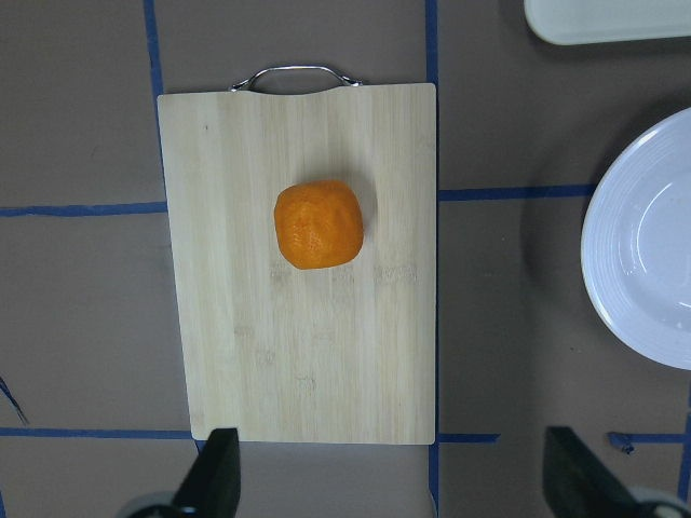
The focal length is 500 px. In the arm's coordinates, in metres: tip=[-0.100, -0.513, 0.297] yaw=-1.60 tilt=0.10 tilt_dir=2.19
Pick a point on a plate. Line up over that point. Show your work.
Plate: pixel (637, 227)
Where the gripper would land: (391, 267)
Gap right in the picture ~ 0.208 m
Gap up in the picture ~ 0.034 m
Picture right, in the arm's axes = (cos(yaw), sin(yaw)) = (cos(-1.60), sin(-1.60)) = (-0.029, -1.000)
Picture up, in the arm's axes = (-sin(yaw), cos(yaw)) = (1.000, -0.029)
Move = gap right * picture right + gap up * picture up = 0.208 * (-0.029, -1.000) + 0.034 * (1.000, -0.029) = (0.028, -0.209) m
Target = tip + move = (-0.100, -0.513) + (0.028, -0.209) = (-0.072, -0.722) m
Length of the move = sqrt(0.028**2 + (-0.209)**2) = 0.211 m
Lined up to begin with (within 0.02 m)? 0.211 >= 0.02, so no
